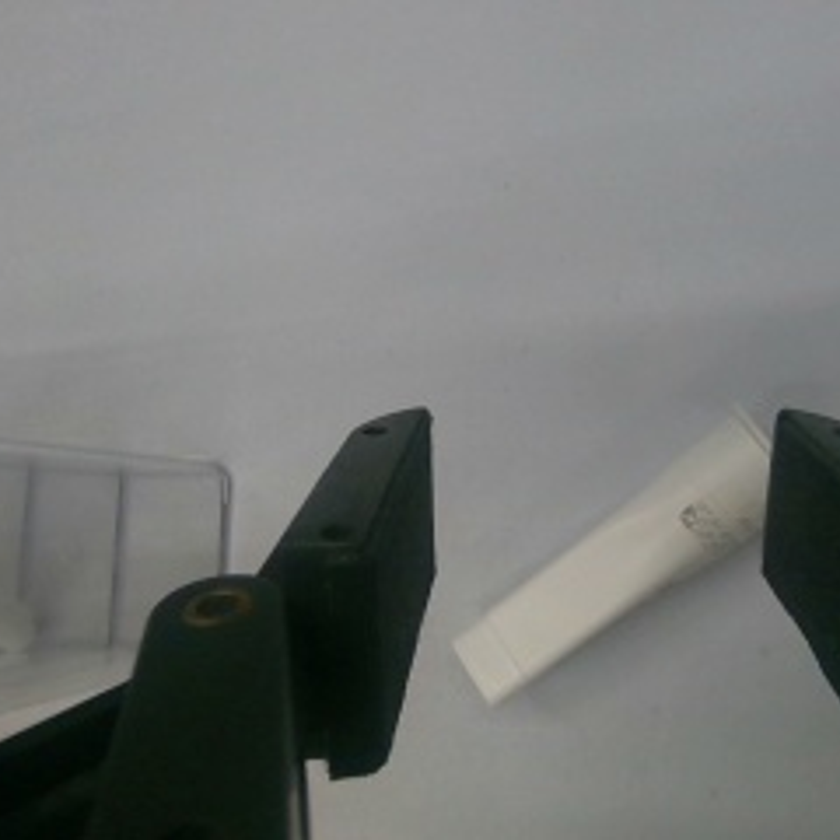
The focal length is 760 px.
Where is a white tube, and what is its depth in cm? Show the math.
Position in the image: (691, 519)
Edge pixels: (595, 530), (650, 598)
Size in the image = √((650 − 595)² + (598 − 530)²) = 87 px
Physical size ≈ 1.9 cm
Distance = focal length × physical size / size in the image = 760 × 1.9 / 87 = 16.6 cm
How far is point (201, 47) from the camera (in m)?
0.259
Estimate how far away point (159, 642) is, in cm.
6.3
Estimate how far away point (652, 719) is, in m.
0.181
